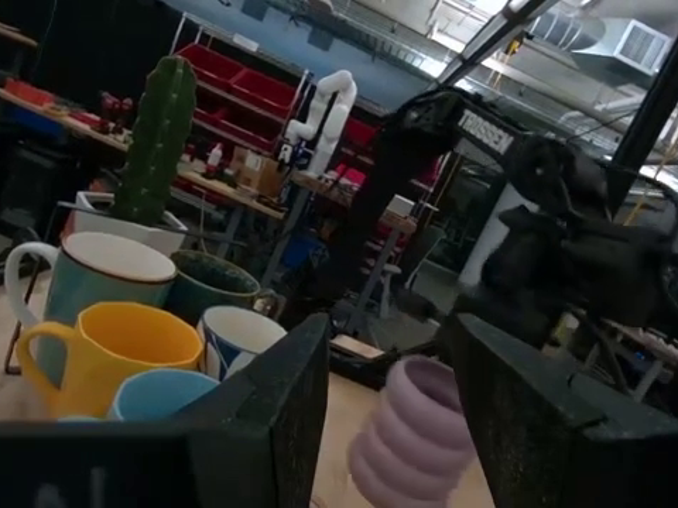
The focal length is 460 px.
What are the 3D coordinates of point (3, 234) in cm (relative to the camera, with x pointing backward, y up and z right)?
(-283.4, 11.6, -204.4)

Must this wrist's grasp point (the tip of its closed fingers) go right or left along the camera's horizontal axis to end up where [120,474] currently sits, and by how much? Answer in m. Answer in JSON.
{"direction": "left", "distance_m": 0.031}

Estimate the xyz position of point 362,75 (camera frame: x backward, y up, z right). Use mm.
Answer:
(-5214, 2036, 268)

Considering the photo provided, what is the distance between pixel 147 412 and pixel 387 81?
5.366 metres

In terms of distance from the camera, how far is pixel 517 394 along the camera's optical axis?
7.1 centimetres

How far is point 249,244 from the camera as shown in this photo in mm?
3454

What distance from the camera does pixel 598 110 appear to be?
179.81 inches

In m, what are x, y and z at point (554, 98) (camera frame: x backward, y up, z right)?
(-4.629, 1.610, 2.222)

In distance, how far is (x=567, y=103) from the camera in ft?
15.098

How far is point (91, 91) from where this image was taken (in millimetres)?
4301

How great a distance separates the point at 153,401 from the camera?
30.4cm

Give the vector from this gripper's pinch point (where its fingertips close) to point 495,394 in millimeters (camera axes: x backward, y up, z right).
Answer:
(29, -5, 14)

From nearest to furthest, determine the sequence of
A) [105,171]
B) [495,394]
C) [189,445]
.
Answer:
1. [189,445]
2. [495,394]
3. [105,171]

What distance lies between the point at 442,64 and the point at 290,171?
3027 mm

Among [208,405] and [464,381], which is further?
[464,381]

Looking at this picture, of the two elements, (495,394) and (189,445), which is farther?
(495,394)

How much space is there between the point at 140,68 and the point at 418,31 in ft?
9.302

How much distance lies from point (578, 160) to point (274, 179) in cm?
291.1

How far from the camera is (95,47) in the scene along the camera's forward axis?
433.4cm

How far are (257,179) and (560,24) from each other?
266.7 centimetres

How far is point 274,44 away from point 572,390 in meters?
5.697

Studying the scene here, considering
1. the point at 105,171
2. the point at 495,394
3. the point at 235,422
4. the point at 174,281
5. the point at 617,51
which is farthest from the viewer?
the point at 617,51

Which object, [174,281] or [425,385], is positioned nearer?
[425,385]

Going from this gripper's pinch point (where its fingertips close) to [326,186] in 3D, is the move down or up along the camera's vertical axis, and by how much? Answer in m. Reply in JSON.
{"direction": "up", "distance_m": 0.430}

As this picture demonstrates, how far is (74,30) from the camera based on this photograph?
4262 mm

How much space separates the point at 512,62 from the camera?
463.0cm

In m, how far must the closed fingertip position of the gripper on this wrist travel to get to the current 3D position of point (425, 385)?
0.287
